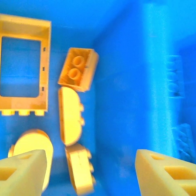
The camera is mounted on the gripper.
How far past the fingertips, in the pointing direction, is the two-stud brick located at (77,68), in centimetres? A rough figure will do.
12 centimeters
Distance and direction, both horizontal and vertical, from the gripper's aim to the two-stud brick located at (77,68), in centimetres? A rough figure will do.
left 2 centimeters / up 2 centimeters
